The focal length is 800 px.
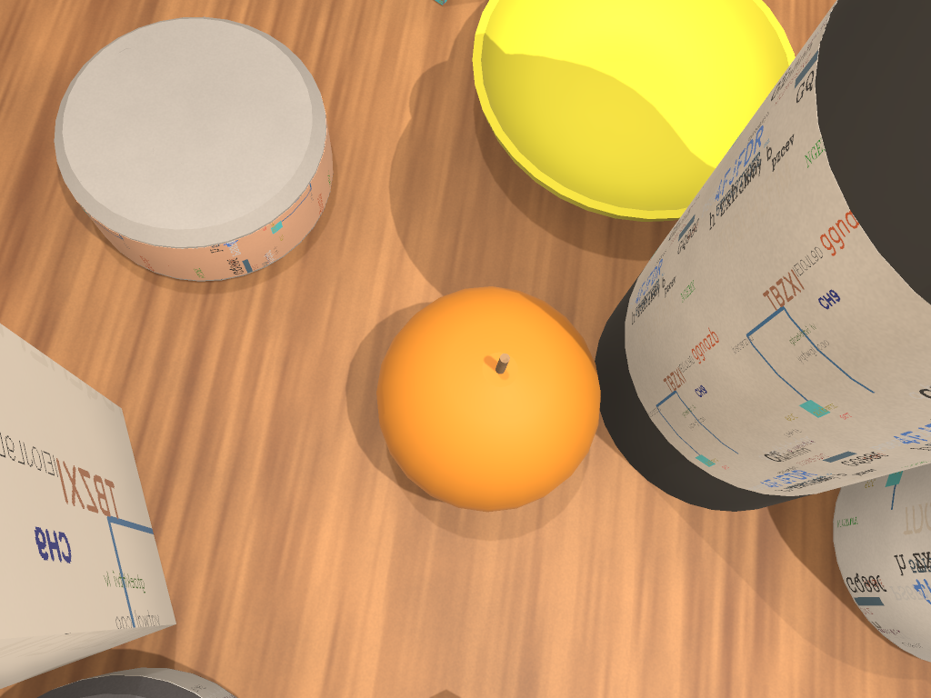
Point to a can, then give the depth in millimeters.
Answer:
(196,147), 251 millimeters

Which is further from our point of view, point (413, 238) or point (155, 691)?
point (413, 238)

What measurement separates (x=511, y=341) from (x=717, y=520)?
0.342ft

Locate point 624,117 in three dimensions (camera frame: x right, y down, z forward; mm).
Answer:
(60, -87, 302)

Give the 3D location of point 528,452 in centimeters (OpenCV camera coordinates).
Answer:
(1.7, 2.7, 21.0)

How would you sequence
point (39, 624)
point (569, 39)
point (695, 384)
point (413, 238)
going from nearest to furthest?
1. point (39, 624)
2. point (695, 384)
3. point (413, 238)
4. point (569, 39)

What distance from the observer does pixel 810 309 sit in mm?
141

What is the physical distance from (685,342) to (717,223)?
0.034 m

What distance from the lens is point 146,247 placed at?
24.8cm

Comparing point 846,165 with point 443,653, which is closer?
point 846,165

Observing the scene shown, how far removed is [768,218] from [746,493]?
111mm

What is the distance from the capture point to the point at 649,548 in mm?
258

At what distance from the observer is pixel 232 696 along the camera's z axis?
0.752 feet

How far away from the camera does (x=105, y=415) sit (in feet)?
0.781

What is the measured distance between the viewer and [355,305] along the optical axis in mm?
276

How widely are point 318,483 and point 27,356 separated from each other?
0.097m

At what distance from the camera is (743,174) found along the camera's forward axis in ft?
0.511

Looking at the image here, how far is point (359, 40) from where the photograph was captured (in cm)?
30.9
